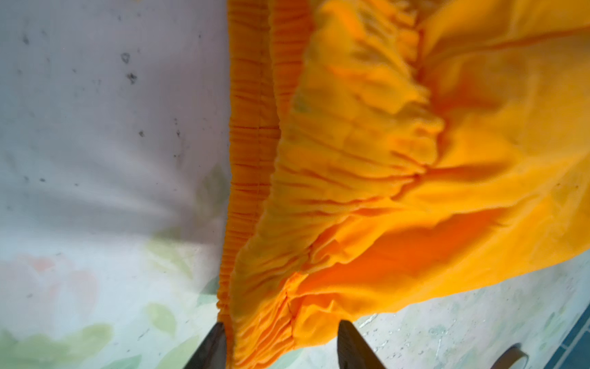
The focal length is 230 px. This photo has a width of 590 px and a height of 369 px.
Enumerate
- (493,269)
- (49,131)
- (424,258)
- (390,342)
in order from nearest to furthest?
(49,131) → (424,258) → (493,269) → (390,342)

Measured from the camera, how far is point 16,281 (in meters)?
0.09

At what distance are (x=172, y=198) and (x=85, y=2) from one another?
2.80 inches

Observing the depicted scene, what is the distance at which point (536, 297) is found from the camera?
15.32 inches

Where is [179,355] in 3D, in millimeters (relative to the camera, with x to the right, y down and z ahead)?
(-70, 97, 129)

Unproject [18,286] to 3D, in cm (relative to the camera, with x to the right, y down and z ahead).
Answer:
(-11.7, 4.0, 8.7)

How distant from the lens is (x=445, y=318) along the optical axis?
27.2cm

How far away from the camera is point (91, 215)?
3.62 inches

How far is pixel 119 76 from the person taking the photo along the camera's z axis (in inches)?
3.36

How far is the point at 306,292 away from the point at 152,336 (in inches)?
3.49

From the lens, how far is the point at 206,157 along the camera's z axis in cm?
10.7

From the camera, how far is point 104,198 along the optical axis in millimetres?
93

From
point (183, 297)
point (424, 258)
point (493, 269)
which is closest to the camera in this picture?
point (183, 297)

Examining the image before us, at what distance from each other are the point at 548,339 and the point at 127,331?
0.81 m

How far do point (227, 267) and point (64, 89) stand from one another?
96mm

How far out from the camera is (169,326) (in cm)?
12.1

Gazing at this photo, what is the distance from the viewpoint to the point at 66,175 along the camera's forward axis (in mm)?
85

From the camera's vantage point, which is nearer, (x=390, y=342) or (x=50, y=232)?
(x=50, y=232)

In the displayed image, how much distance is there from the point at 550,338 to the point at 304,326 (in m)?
0.72

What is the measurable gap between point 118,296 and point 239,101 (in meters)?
0.11

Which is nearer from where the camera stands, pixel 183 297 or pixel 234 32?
pixel 234 32

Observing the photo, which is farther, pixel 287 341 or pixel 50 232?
pixel 287 341

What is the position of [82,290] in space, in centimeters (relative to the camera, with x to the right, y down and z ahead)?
(-9.9, 4.6, 9.8)
